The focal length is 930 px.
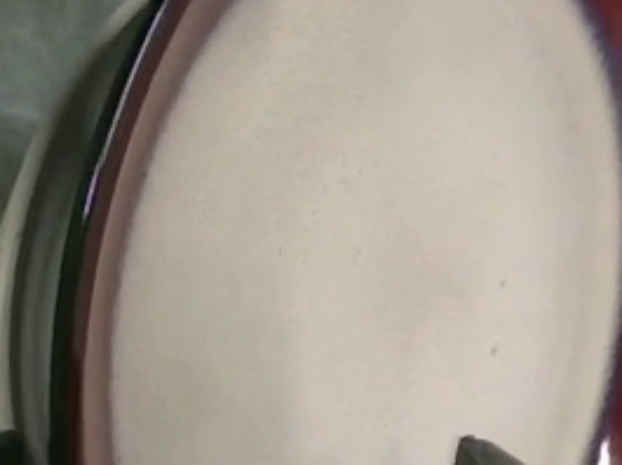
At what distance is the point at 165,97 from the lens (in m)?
0.138

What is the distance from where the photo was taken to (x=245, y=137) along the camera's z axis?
0.158 meters

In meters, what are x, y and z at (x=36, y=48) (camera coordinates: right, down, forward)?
(-0.062, -0.041, 0.212)

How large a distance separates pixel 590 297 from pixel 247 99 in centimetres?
12.3

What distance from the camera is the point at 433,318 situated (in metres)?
0.200

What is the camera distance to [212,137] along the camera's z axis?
0.500ft

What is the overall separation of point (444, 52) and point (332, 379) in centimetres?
6.9

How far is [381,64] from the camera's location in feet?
0.586

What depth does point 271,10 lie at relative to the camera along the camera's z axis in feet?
0.509

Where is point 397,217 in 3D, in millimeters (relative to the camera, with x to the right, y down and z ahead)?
(17, -3, 190)

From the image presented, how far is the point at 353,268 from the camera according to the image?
183mm

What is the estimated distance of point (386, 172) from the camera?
0.185 m

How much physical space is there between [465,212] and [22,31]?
10.7 cm

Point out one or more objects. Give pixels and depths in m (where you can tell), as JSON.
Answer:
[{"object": "red-patterned bowl", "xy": [390, 280], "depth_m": 0.190}, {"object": "yellow-orange plate", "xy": [3, 376]}]
